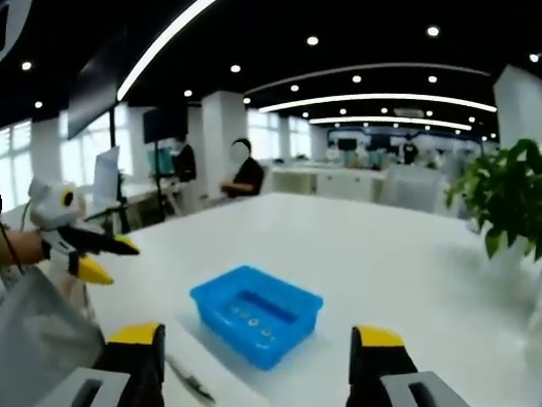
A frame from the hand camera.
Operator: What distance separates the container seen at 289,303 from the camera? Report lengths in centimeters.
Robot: around 31.0 cm
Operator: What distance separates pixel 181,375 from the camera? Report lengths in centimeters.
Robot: around 19.0 cm
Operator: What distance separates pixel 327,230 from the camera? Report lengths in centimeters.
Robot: around 70.2 cm
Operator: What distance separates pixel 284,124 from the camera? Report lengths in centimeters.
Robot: around 545.9 cm
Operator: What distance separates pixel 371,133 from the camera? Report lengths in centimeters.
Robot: around 485.7 cm
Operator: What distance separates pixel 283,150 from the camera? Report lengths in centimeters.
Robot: around 546.3 cm
